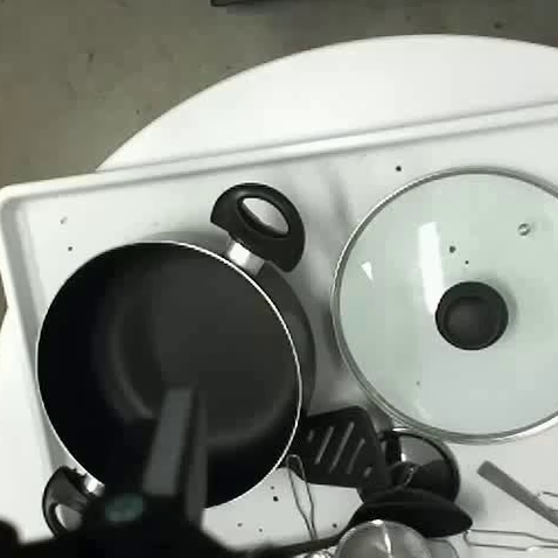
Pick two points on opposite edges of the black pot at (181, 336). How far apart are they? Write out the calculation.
True size ≈ 26.5 cm
Edge pixels: (55, 432), (302, 308)
Size in the image = √((302 − 55)² + (432 − 308)²) = 276 px
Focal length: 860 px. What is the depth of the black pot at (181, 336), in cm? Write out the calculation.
Distance from the camera = focal length × true size / size in the image = 860 × 26.5 / 276 = 82.6 cm
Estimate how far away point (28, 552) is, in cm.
11.1
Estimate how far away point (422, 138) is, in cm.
71.8
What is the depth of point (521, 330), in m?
0.753
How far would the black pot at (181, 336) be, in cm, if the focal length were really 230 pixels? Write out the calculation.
Distance from the camera = focal length × true size / size in the image = 230 × 26.5 / 276 = 22.1 cm
